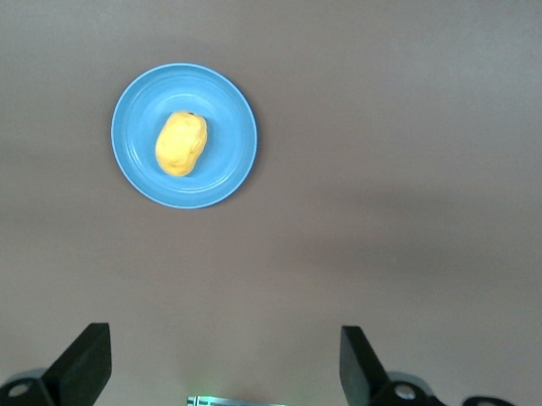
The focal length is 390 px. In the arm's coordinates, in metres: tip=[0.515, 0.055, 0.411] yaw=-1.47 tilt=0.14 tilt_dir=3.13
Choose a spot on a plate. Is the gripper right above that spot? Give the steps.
Plate: at (232, 174)
Where the gripper would land: (248, 164)
Offset right in the picture ~ -0.023 m
Offset up in the picture ~ -0.016 m
Picture right, in the arm's axes = (cos(yaw), sin(yaw)) = (cos(-1.47), sin(-1.47)) = (0.101, -0.995)
Picture up, in the arm's axes = (-sin(yaw), cos(yaw)) = (0.995, 0.101)
Move = offset right * picture right + offset up * picture up = -0.023 * (0.101, -0.995) + (-0.016) * (0.995, 0.101) = (-0.018, 0.021) m
New position = tip + move = (0.515, 0.055) + (-0.018, 0.021) = (0.497, 0.076) m
Length of the move = sqrt((-0.018)**2 + 0.021**2) = 0.028 m
Lined up (within 0.02 m)? 0.028 >= 0.02, so no
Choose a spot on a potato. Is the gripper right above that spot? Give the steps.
Potato: at (181, 143)
Where the gripper would land: (248, 164)
Offset right in the picture ~ -0.086 m
Offset up in the picture ~ 0.034 m
Picture right, in the arm's axes = (cos(yaw), sin(yaw)) = (cos(-1.47), sin(-1.47)) = (0.101, -0.995)
Picture up, in the arm's axes = (-sin(yaw), cos(yaw)) = (0.995, 0.101)
Move = offset right * picture right + offset up * picture up = -0.086 * (0.101, -0.995) + 0.034 * (0.995, 0.101) = (0.025, 0.089) m
New position = tip + move = (0.515, 0.055) + (0.025, 0.089) = (0.540, 0.144) m
Length of the move = sqrt(0.025**2 + 0.089**2) = 0.092 m
Lined up (within 0.02 m)? 0.092 >= 0.02, so no
